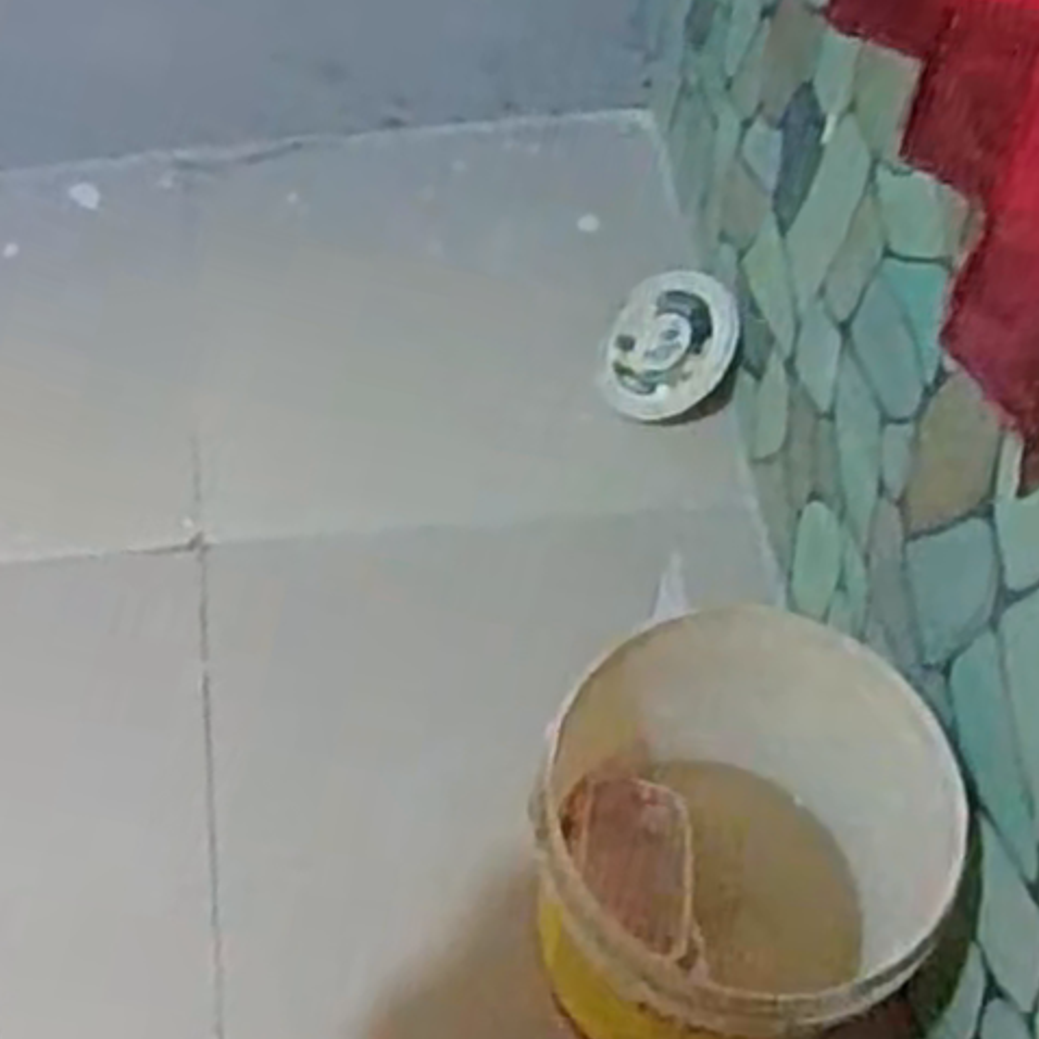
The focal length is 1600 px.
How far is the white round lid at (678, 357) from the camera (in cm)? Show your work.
Edges: (671, 271), (671, 424)
Actual span ≈ 17.3 cm
Apparent span = 424 - 271 = 153 px
Distance = focal length · actual span / apparent span = 1600 · 17.3 / 153 = 180.9 cm
